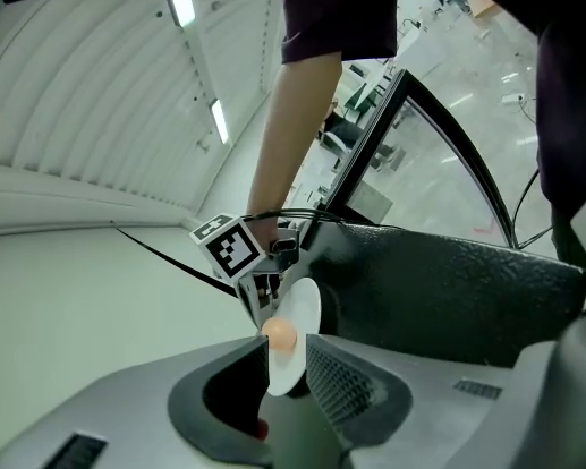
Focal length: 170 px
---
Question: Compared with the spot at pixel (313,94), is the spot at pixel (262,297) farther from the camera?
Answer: yes

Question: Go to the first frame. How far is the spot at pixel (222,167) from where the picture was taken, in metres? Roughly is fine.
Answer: 4.20 m

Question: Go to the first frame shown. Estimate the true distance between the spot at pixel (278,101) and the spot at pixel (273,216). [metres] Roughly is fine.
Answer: 0.15 m

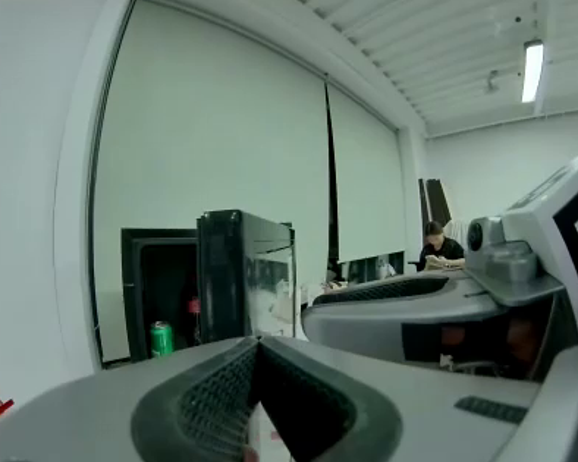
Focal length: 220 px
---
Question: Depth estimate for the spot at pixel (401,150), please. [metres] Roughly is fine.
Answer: 3.27 m

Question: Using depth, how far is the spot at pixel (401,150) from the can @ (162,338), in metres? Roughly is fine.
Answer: 3.82 m

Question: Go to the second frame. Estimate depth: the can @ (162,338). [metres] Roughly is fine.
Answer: 0.53 m

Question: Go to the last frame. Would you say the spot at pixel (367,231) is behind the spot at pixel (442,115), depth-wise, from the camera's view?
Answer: no

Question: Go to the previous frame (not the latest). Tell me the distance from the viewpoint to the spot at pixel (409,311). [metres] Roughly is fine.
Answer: 0.10 m

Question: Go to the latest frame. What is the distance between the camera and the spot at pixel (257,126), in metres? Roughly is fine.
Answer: 1.40 m

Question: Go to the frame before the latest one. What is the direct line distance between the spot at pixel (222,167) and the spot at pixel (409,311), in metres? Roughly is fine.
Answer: 4.87 m

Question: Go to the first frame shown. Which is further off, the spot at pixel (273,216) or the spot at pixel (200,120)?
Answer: the spot at pixel (200,120)

